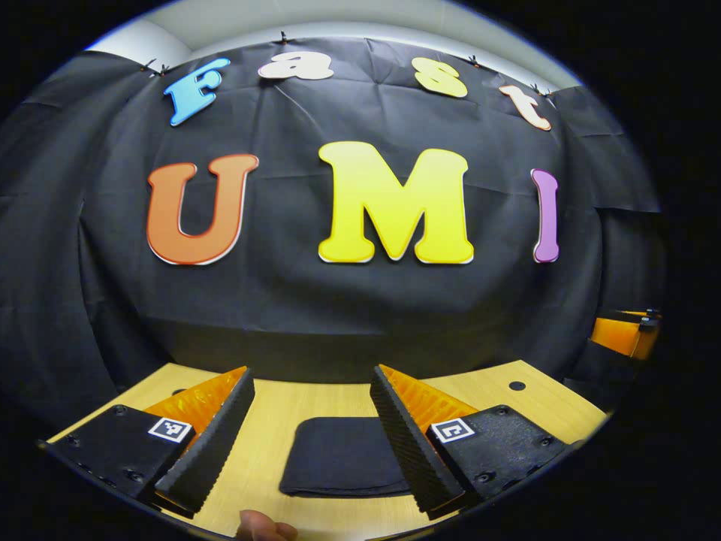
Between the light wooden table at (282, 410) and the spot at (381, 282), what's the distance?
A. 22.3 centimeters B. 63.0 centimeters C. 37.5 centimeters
C.
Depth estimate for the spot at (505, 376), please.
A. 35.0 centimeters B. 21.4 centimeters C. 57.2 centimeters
C.
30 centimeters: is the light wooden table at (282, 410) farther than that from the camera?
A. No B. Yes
B.
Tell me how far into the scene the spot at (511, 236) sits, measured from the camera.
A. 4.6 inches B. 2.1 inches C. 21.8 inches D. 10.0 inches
C.
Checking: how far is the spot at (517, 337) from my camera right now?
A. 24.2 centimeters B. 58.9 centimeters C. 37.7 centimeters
B.
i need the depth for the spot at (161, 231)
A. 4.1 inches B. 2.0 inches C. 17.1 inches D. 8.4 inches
C.
